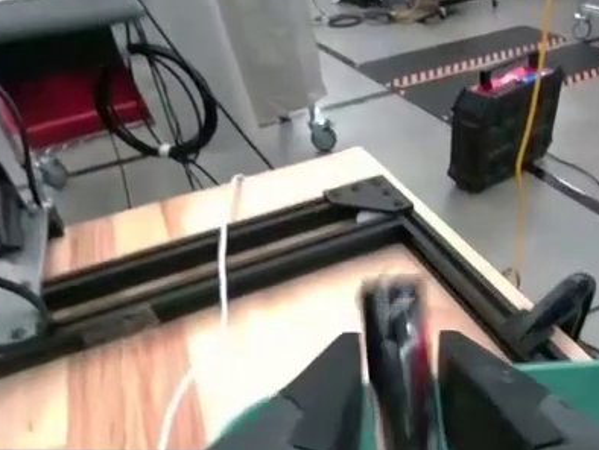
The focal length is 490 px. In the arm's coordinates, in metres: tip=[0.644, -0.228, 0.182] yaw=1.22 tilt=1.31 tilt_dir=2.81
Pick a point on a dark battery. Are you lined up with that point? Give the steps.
Dark battery: pixel (397, 323)
Going straight down, the gripper lands at: (396, 352)
Gap right in the picture: about -0.001 m
Gap up in the picture: about -0.004 m
Picture right, in the arm's axes = (cos(yaw), sin(yaw)) = (cos(1.22), sin(1.22)) = (0.344, 0.939)
Picture up, in the arm's axes = (-sin(yaw), cos(yaw)) = (-0.939, 0.344)
Move = gap right * picture right + gap up * picture up = -0.001 * (0.344, 0.939) + (-0.004) * (-0.939, 0.344) = (0.003, -0.002) m
New position = tip + move = (0.644, -0.228) + (0.003, -0.002) = (0.647, -0.230) m
Length of the move = sqrt(0.003^2 + (-0.002)^2) = 0.004 m
Lined up (within 0.02 m)? 0.004 < 0.02, so yes
